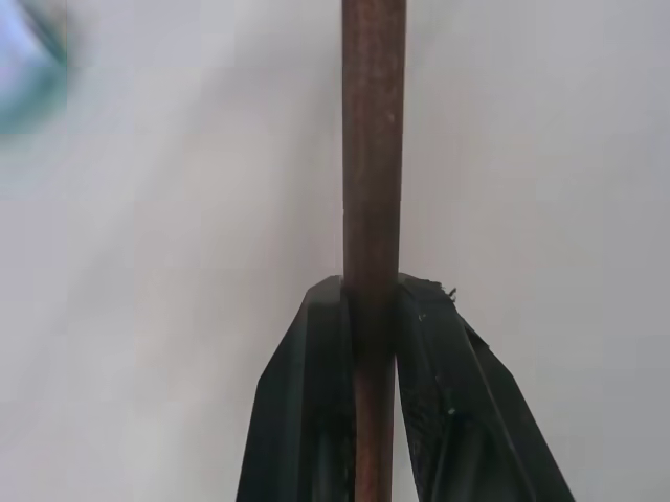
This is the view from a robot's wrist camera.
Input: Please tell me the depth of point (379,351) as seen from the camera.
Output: Around 0.087m.
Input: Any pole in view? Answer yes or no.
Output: Yes.
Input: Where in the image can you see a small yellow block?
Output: Not in view.
